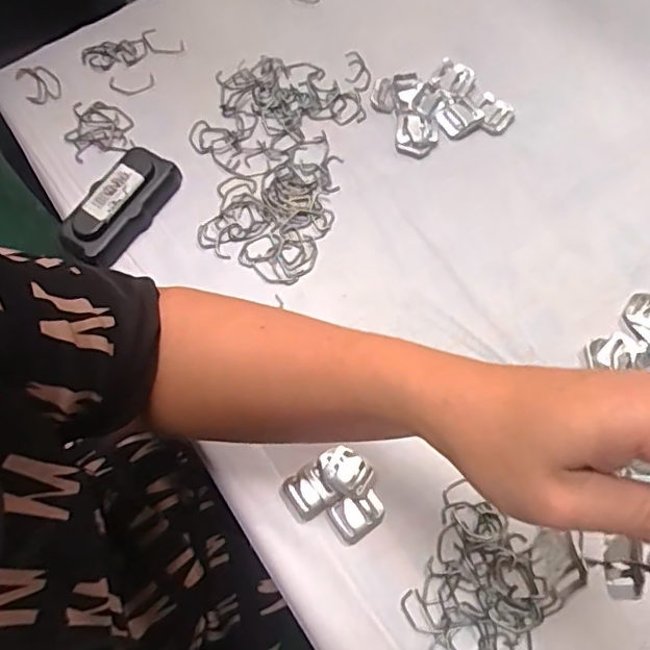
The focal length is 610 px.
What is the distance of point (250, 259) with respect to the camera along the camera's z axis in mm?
487

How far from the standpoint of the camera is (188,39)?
56.1cm

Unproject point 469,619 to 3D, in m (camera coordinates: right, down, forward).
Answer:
(0.094, 0.191, 0.395)

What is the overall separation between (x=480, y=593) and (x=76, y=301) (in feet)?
1.019

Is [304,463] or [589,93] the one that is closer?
[304,463]

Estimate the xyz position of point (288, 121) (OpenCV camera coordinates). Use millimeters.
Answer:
(-32, -178, 530)

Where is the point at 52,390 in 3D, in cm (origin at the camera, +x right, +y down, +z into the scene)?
(-11.8, 2.8, 26.4)

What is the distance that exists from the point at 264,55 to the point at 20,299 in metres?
0.385

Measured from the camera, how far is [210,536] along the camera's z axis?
1.622 ft

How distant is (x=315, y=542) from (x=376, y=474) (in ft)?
0.203

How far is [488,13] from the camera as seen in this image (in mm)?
568

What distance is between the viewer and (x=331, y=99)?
53.8cm

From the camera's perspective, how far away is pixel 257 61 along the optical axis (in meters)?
0.549

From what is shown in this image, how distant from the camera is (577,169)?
50.7 cm

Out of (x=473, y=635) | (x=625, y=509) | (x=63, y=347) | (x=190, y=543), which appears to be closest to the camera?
(x=625, y=509)

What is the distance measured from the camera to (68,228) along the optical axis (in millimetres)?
484

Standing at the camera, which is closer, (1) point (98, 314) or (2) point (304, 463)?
(1) point (98, 314)

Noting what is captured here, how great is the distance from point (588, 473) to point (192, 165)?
41.4 centimetres

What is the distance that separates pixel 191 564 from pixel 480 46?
1.655 feet

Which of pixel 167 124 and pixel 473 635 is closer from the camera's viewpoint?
pixel 473 635

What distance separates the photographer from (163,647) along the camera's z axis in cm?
41.7

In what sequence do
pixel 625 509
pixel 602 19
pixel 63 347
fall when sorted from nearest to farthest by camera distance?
pixel 625 509 < pixel 63 347 < pixel 602 19

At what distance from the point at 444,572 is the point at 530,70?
430mm
